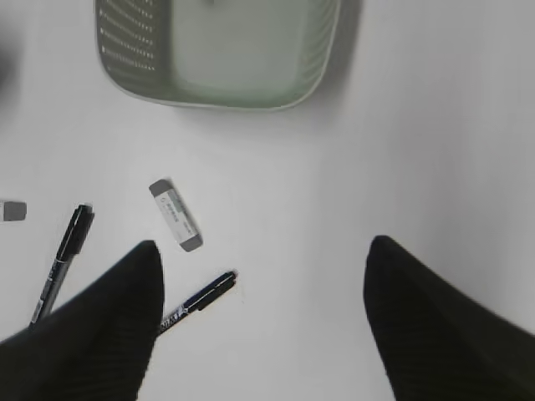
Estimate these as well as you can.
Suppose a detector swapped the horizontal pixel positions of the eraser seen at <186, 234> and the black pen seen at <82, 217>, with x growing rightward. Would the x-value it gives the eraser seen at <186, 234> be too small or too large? too small
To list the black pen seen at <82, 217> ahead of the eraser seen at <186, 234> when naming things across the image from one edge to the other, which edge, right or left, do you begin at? left
